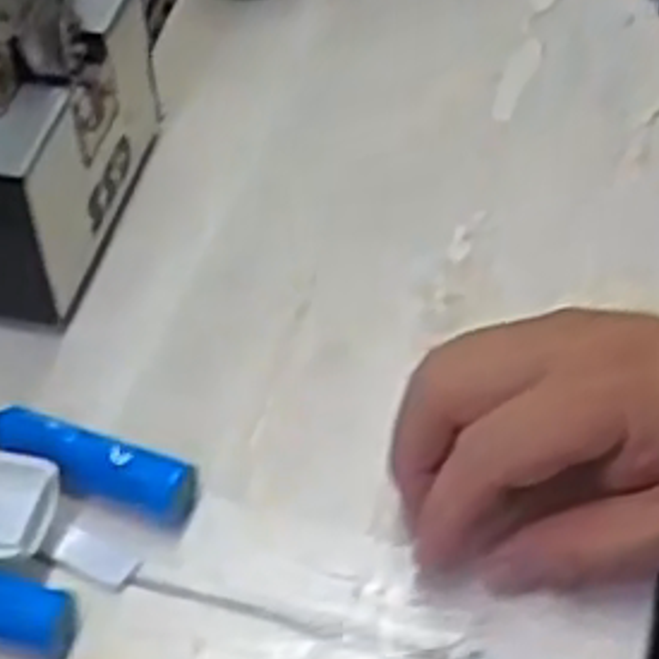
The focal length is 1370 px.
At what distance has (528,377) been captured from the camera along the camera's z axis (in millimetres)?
418

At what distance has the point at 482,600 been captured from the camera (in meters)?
0.434

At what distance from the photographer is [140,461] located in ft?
1.504

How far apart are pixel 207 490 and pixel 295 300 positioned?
0.304 ft

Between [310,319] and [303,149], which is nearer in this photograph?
[310,319]

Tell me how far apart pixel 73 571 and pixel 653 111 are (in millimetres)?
310

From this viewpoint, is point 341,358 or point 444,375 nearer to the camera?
point 444,375

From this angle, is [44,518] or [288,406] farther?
[288,406]

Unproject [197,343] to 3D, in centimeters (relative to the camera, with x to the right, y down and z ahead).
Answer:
(-4.9, 0.5, 51.1)

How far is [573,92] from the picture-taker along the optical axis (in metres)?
0.596

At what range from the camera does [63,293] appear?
0.520 m

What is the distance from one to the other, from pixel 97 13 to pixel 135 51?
27 millimetres

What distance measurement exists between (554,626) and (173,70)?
0.982 ft

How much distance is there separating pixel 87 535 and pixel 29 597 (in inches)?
1.29

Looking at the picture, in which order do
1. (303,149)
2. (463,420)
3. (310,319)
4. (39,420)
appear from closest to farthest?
1. (463,420)
2. (39,420)
3. (310,319)
4. (303,149)

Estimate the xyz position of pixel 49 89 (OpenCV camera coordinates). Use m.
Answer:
(-0.102, -0.087, 0.496)

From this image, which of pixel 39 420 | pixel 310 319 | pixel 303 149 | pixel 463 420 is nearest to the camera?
pixel 463 420

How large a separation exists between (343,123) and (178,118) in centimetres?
7.2

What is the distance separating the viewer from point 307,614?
1.442ft

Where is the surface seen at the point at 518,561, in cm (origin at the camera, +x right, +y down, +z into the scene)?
(5.9, 7.3, 42.9)

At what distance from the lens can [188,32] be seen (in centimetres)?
62.2

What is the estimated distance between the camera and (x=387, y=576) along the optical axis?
1.469 ft

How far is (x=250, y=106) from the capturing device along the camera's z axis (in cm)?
60.0
